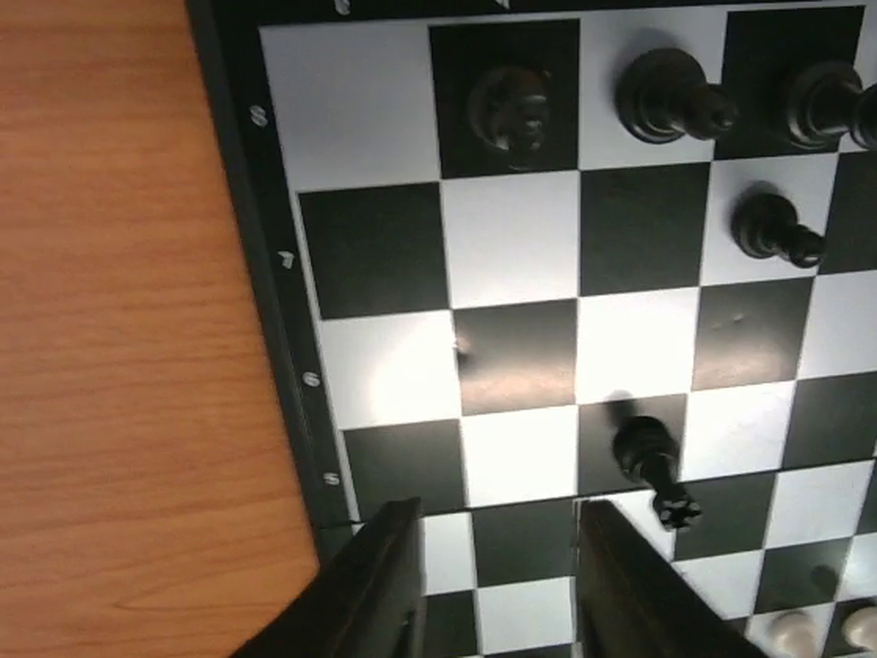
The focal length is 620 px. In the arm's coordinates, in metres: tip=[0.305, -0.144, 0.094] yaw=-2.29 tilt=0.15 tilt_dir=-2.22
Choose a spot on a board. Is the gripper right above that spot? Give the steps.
Board: at (462, 305)
Where the gripper would land: (461, 346)
Error right in the picture ~ 0.001 m
Error up in the picture ~ 0.011 m
Picture right, in the arm's axes = (cos(yaw), sin(yaw)) = (cos(-2.29), sin(-2.29)) = (-0.659, -0.752)
Picture up, in the arm's axes = (-sin(yaw), cos(yaw)) = (0.752, -0.659)
Move = error right * picture right + error up * picture up = 0.001 * (-0.659, -0.752) + 0.011 * (0.752, -0.659) = (0.008, -0.008) m
New position = tip + move = (0.305, -0.144) + (0.008, -0.008) = (0.313, -0.152) m
Length of the move = sqrt(0.008**2 + (-0.008)**2) = 0.011 m
Lined up (within 0.02 m)? 0.011 < 0.02, so yes
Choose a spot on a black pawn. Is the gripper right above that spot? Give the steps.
Black pawn: at (769, 230)
Where the gripper would land: (461, 346)
Error right in the picture ~ 0.071 m
Error up in the picture ~ 0.031 m
Picture right, in the arm's axes = (cos(yaw), sin(yaw)) = (cos(-2.29), sin(-2.29)) = (-0.659, -0.752)
Picture up, in the arm's axes = (-sin(yaw), cos(yaw)) = (0.752, -0.659)
Move = error right * picture right + error up * picture up = 0.071 * (-0.659, -0.752) + 0.031 * (0.752, -0.659) = (-0.023, -0.074) m
New position = tip + move = (0.305, -0.144) + (-0.023, -0.074) = (0.282, -0.218) m
Length of the move = sqrt((-0.023)**2 + (-0.074)**2) = 0.077 m
Lined up (within 0.02 m)? 0.077 >= 0.02, so no
